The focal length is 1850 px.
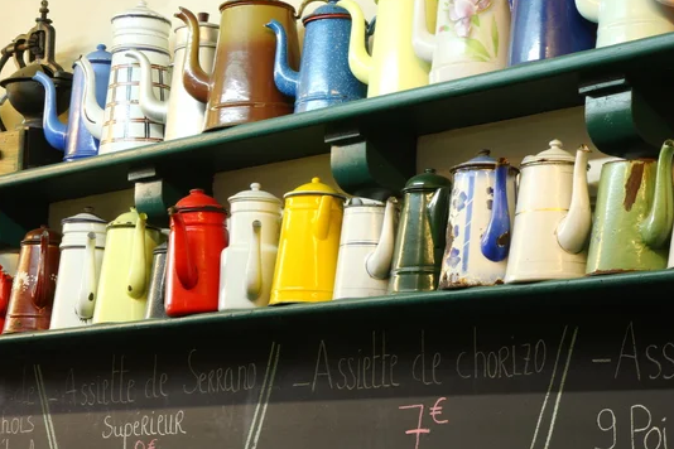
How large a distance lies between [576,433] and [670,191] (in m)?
0.54

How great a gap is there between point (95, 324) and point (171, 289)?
1.00 ft

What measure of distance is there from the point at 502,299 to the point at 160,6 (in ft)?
5.94

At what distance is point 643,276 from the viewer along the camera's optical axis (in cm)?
255

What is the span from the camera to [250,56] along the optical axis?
3.58 metres

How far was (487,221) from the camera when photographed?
296 centimetres

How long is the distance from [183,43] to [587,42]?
3.89 ft

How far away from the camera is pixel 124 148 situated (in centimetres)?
390

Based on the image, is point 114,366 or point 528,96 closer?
point 528,96

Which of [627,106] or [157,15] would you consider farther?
[157,15]

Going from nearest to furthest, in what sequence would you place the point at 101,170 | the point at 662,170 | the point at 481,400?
the point at 662,170
the point at 481,400
the point at 101,170

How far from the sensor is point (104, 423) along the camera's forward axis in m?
4.12

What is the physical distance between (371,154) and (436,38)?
258mm

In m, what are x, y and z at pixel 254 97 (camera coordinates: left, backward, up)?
(0.16, -3.55, 0.24)

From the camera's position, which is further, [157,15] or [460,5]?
[157,15]

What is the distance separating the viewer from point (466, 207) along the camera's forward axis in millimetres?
2995

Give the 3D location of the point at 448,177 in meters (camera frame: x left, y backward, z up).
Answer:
(-0.21, -3.45, 0.09)

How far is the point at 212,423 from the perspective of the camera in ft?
12.5

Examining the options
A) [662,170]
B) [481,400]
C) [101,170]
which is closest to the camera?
[662,170]

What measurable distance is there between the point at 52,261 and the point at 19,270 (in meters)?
0.08

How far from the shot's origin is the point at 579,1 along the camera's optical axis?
289 centimetres

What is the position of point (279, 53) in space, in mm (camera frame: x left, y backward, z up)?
(110, -3559, 329)

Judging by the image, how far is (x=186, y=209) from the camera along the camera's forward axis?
3.60m
